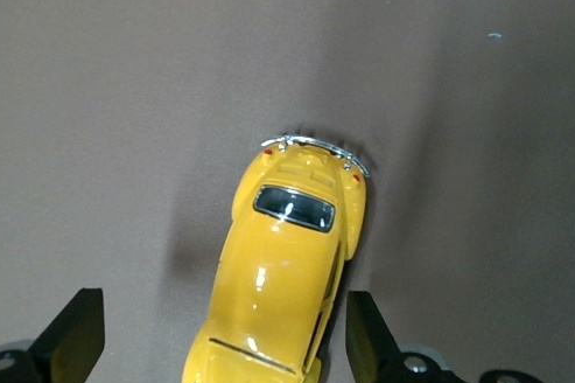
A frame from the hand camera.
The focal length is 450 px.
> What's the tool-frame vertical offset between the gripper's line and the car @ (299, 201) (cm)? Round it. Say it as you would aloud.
Up four centimetres
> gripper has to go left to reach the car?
No
